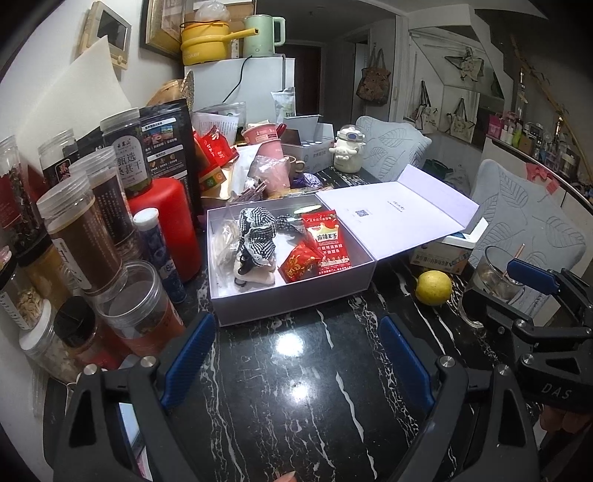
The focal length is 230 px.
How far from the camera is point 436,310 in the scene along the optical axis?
0.988 ft

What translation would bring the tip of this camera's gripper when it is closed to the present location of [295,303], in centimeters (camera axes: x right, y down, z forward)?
(0.1, 3.4, 16.5)

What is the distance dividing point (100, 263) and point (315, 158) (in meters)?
0.664

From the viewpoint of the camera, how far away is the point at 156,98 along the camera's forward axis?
0.290m

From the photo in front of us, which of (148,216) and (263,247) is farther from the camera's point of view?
(263,247)

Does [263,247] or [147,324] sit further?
[263,247]

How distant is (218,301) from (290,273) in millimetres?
119

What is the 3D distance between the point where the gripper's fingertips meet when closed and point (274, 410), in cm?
15.4

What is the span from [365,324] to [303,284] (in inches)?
4.10

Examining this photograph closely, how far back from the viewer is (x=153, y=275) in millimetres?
201

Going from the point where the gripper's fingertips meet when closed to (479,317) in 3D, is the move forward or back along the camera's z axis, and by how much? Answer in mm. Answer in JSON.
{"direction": "back", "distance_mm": 28}

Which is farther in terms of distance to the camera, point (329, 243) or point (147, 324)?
point (329, 243)

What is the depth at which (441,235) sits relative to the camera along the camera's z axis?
1.082 feet

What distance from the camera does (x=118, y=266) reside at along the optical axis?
0.574 feet

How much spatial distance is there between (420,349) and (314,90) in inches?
162.76

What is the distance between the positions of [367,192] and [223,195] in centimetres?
30.1

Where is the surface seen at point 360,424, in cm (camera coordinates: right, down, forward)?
(6.9, 18.5, 18.4)

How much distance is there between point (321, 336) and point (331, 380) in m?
0.063

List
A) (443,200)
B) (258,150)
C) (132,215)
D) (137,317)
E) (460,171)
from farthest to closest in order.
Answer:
(460,171) > (258,150) > (443,200) > (132,215) > (137,317)

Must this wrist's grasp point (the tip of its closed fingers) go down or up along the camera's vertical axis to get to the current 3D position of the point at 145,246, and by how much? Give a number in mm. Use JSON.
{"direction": "up", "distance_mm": 41}

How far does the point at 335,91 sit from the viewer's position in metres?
2.867

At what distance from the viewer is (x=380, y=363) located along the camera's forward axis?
242 mm

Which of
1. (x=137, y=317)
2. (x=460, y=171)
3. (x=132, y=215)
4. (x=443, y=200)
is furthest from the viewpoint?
(x=460, y=171)

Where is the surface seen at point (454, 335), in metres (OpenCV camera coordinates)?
(0.237, 0.127, 0.262)

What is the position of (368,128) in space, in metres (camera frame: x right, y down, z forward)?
(0.306, -0.513, 0.818)

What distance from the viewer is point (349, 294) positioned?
0.328 metres

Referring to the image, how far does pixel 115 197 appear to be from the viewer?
0.581 feet
